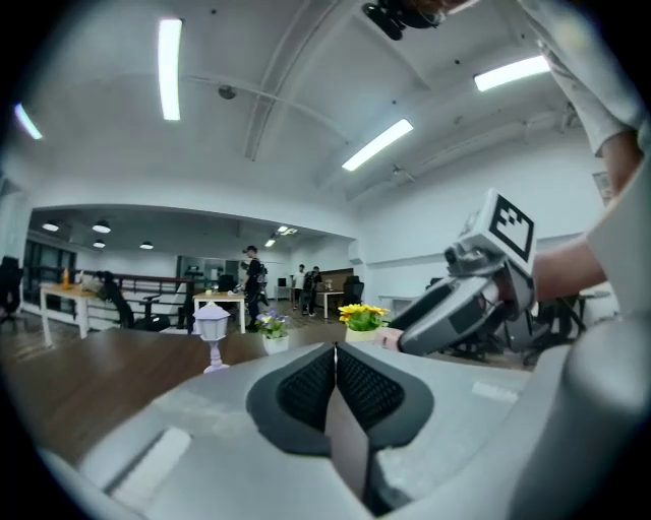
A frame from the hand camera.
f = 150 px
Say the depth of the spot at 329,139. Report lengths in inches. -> 86.0 in
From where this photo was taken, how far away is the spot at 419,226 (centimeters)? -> 257.2 cm
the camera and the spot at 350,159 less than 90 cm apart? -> No
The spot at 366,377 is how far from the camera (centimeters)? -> 7.2 cm
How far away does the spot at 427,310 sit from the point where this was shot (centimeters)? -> 17.2 cm
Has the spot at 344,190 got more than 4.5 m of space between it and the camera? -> No
